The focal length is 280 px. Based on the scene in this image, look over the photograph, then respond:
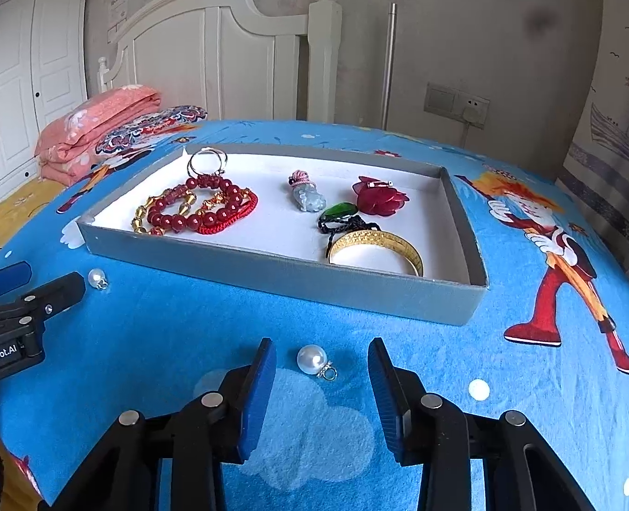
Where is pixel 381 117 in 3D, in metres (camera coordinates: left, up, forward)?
(-0.172, 0.363, 0.671)

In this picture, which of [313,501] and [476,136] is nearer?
[313,501]

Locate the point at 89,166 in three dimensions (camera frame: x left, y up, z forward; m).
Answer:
(0.823, 0.346, 0.763)

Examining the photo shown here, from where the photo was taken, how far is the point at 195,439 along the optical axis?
0.185 feet

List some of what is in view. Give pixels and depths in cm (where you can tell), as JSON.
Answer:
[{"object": "red bead bracelet", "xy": [210, 204]}, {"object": "grey tray", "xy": [274, 280], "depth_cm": 15.1}, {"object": "pearl earring", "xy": [316, 360], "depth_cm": 11.8}]

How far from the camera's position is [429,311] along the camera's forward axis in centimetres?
14.0

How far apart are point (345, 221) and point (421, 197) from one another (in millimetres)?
97

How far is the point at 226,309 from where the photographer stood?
0.498 feet

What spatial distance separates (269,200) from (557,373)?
0.251 meters

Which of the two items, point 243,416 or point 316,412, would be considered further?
point 316,412

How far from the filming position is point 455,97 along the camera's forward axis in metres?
0.610

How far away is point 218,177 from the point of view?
0.238 m

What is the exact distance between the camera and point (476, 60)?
20.48 inches

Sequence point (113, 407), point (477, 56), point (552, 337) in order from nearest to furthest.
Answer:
1. point (113, 407)
2. point (552, 337)
3. point (477, 56)

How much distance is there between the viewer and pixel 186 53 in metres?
0.830

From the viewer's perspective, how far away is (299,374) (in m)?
0.123

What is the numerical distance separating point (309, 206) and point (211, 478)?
197mm

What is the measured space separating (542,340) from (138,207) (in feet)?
1.093
